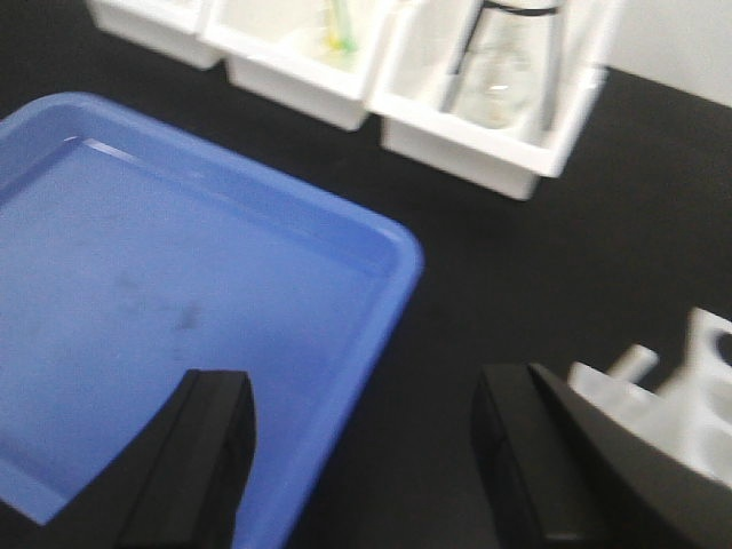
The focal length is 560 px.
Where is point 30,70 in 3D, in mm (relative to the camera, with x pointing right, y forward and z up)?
(-312, 533, 177)

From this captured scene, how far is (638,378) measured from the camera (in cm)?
38.9

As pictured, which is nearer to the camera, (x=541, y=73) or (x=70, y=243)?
(x=70, y=243)

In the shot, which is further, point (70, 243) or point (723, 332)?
point (70, 243)

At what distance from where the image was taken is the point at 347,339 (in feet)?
1.257

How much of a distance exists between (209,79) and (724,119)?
543mm

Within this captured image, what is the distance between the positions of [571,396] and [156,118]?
49.1 cm

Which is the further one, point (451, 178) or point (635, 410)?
point (451, 178)

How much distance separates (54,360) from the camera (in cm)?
34.7

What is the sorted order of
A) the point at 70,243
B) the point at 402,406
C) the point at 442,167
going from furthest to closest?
1. the point at 442,167
2. the point at 70,243
3. the point at 402,406

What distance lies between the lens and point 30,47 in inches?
21.93

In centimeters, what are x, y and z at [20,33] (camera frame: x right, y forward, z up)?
(-34.4, 56.9, 22.6)

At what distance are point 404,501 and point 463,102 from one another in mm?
335

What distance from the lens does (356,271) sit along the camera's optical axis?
420 millimetres

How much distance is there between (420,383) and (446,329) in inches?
1.91

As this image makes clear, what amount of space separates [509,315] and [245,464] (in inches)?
13.22

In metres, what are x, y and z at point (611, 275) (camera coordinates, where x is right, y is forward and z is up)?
(0.196, 0.453, -0.013)

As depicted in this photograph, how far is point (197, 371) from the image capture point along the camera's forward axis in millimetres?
107

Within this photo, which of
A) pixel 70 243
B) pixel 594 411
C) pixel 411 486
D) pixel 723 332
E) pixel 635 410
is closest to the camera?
pixel 594 411

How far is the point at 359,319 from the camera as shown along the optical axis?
1.290 ft

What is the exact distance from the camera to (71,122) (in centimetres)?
46.5

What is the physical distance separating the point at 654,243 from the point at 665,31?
258 mm

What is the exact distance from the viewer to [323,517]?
1.036ft
